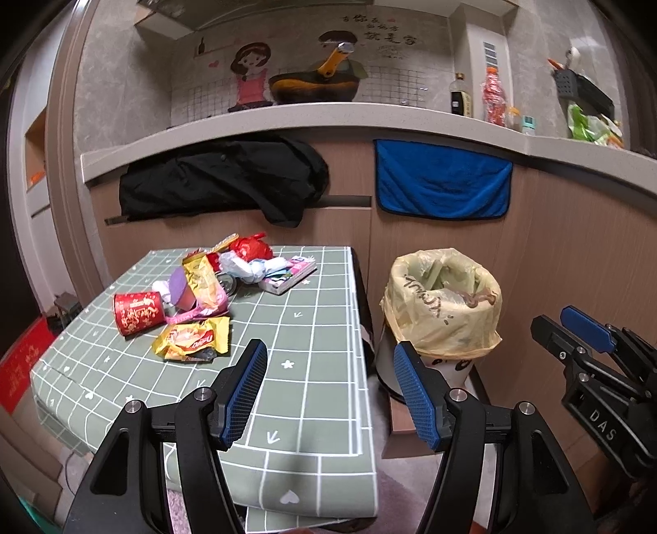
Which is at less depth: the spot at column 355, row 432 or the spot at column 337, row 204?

the spot at column 355, row 432

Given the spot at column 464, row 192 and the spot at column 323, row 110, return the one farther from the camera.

the spot at column 464, row 192

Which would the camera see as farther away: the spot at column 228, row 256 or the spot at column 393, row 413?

the spot at column 393, row 413

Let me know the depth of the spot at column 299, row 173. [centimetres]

49.8 centimetres

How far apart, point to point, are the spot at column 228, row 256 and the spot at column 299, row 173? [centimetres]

23.1 centimetres

